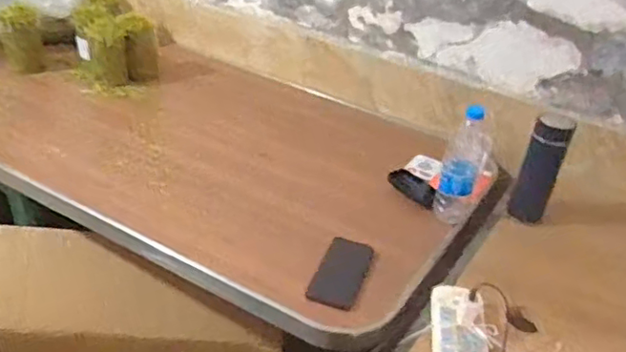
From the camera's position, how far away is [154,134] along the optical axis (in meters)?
1.361

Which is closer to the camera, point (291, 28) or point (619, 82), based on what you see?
point (619, 82)

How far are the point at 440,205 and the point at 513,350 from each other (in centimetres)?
37.4

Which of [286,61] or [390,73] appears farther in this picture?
[286,61]

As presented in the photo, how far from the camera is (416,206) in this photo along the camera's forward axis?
120.6 centimetres

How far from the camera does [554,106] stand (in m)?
1.350

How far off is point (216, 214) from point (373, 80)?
1.991ft

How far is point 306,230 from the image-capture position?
3.798ft

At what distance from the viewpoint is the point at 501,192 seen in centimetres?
133.9

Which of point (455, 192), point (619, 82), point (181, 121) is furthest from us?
point (181, 121)

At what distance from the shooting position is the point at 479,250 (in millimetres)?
1075

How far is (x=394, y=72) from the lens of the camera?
152.7 centimetres

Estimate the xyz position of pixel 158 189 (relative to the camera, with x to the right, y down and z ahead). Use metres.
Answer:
(-0.307, 0.028, 1.221)

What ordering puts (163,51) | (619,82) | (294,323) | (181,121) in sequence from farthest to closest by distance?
(163,51) → (181,121) → (619,82) → (294,323)

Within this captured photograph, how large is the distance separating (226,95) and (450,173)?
2.064ft

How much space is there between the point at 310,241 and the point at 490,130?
588 mm

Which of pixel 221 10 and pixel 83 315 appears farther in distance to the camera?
pixel 221 10

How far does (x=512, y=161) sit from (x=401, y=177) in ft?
1.084

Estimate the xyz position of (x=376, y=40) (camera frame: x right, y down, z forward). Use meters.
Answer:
(0.154, -0.325, 1.522)

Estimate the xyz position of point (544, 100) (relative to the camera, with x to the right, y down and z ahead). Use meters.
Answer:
(0.507, -0.162, 1.360)

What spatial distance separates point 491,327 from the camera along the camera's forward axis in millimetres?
871

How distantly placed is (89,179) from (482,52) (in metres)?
0.881

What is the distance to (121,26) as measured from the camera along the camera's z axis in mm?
1477
